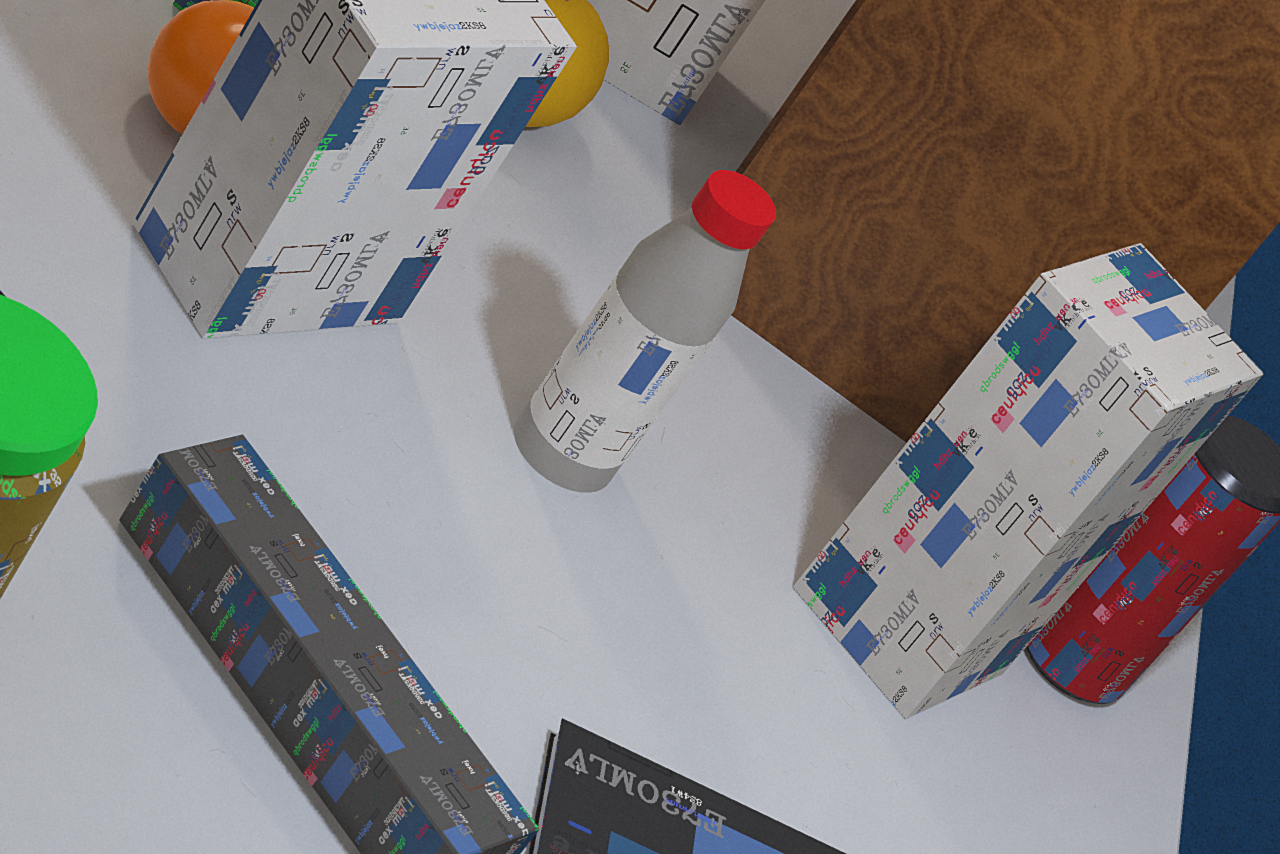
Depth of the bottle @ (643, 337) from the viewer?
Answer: 133 cm
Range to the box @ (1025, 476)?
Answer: 133 cm
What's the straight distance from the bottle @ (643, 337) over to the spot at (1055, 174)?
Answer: 22 cm
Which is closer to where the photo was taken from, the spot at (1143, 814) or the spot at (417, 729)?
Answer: The spot at (417, 729)
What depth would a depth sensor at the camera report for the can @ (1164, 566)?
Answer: 140 cm
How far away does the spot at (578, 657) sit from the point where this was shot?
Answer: 131 cm
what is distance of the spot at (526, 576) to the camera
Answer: 133 cm
